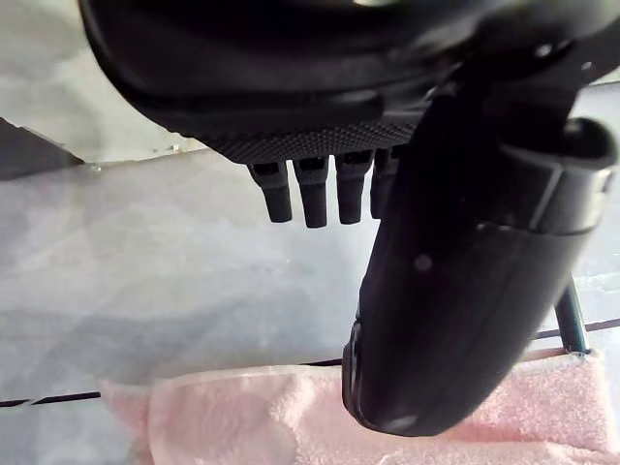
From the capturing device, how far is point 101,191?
0.877 feet

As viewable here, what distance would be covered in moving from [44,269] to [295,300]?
0.733ft

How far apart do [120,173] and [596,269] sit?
43.7 cm

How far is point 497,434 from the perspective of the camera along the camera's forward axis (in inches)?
7.12

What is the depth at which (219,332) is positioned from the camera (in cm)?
24.5

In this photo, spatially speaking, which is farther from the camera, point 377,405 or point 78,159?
point 78,159

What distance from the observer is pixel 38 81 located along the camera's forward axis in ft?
0.67

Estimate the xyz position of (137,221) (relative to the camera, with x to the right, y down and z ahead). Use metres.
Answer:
(-0.167, -0.020, 0.263)

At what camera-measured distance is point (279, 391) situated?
186 millimetres

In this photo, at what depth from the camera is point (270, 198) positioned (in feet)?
0.46

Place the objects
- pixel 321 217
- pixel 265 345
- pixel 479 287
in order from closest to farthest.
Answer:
pixel 479 287, pixel 321 217, pixel 265 345

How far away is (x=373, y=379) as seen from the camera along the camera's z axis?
0.06m

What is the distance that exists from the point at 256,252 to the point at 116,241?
0.12 m

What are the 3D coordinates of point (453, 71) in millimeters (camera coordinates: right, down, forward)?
(20, -27, 45)

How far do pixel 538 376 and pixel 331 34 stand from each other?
0.23 m

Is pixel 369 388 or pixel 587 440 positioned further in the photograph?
pixel 587 440

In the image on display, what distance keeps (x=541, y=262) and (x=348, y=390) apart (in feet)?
0.17

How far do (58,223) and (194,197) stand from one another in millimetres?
123

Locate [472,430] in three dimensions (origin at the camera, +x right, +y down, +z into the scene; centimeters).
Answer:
(9.2, 11.5, 18.1)

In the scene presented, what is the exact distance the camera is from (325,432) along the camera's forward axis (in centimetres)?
17.7

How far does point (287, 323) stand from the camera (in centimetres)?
24.7

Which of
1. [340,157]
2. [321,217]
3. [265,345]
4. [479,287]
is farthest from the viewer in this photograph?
[265,345]

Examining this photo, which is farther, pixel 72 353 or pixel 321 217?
pixel 72 353
